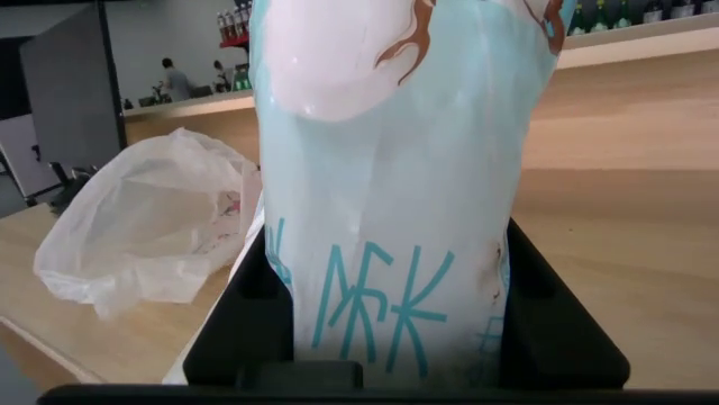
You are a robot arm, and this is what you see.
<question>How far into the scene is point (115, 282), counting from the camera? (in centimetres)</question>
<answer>~31.7 centimeters</answer>
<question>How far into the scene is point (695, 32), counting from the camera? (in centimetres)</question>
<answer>~33.3 centimeters</answer>
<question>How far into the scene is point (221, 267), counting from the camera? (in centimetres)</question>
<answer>~44.5 centimeters</answer>
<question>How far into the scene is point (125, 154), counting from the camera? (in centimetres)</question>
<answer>~53.2 centimeters</answer>
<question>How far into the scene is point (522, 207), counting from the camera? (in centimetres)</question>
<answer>~41.0 centimeters</answer>
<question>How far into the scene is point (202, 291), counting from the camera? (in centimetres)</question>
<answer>~41.4 centimeters</answer>
